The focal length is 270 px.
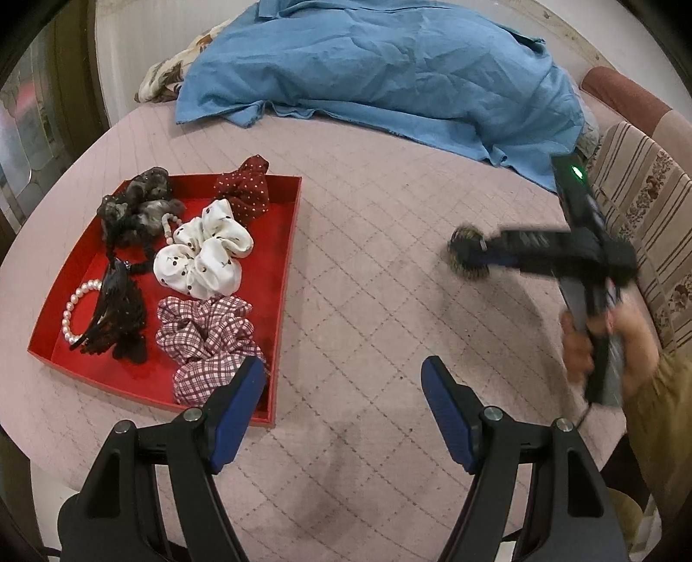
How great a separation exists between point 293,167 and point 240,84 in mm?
299

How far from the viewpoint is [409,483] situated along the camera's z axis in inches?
5.66

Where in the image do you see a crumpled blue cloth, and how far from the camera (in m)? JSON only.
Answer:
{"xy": [389, 74], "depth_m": 0.394}

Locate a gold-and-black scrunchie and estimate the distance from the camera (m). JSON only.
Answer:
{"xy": [465, 253], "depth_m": 0.248}

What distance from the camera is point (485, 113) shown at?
423 millimetres

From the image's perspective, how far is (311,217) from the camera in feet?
0.914

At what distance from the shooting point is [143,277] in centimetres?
19.6

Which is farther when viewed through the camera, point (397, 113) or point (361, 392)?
point (397, 113)

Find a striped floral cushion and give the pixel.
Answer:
(649, 208)

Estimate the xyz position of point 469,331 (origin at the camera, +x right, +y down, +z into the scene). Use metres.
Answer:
(0.116, 0.039, 0.225)

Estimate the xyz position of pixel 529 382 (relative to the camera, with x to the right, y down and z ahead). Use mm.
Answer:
(177, 89, 198)

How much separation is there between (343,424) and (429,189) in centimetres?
32.6

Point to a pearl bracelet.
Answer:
[72,311]

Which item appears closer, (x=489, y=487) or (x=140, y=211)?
(x=489, y=487)

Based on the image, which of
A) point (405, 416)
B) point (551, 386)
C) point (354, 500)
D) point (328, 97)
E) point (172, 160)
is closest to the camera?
point (354, 500)

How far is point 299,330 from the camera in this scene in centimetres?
20.2

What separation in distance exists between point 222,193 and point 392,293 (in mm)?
178

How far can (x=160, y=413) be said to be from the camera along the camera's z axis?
14.0 centimetres

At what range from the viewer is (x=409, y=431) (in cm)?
16.6

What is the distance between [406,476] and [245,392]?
0.131 m

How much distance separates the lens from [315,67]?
38.3 cm

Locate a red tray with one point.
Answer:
(283, 277)

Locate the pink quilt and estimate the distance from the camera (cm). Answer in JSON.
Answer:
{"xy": [368, 303], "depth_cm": 22.7}
